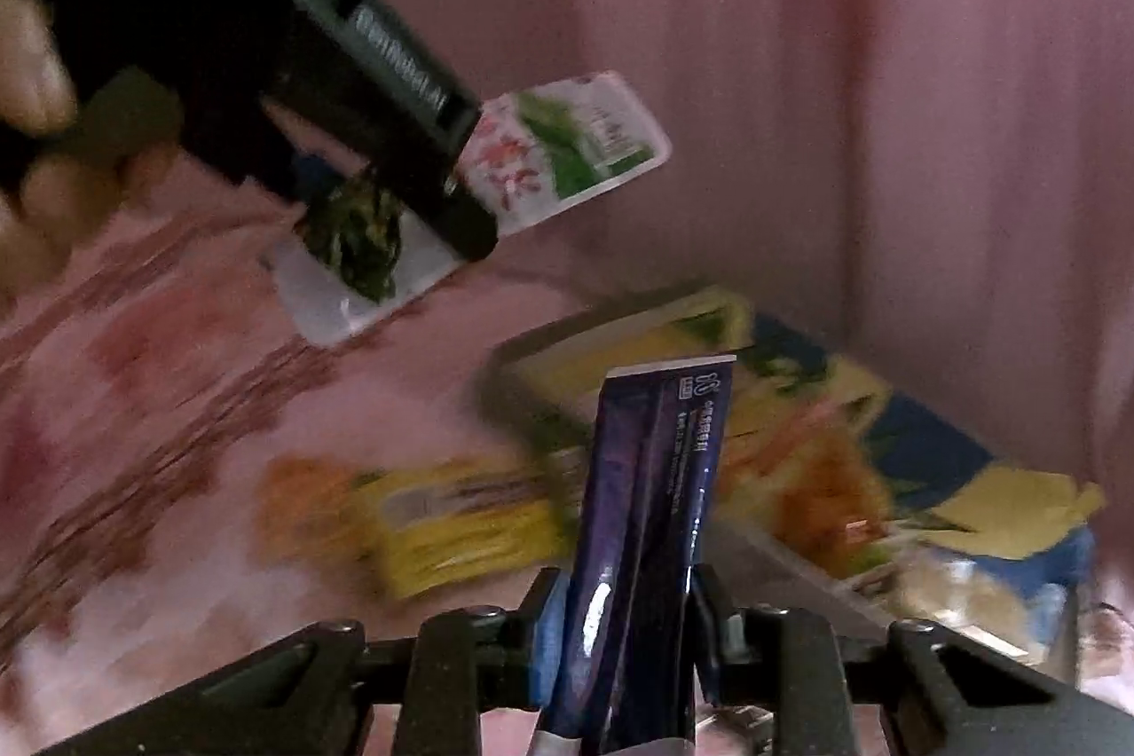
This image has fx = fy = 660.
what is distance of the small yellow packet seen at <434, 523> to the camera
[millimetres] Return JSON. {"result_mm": 264}
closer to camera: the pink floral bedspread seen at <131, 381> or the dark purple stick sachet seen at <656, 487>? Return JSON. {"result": "dark purple stick sachet"}
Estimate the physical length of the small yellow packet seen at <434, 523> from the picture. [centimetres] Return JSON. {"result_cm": 9.0}
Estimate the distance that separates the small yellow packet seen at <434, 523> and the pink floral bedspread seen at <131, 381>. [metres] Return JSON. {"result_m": 0.207}
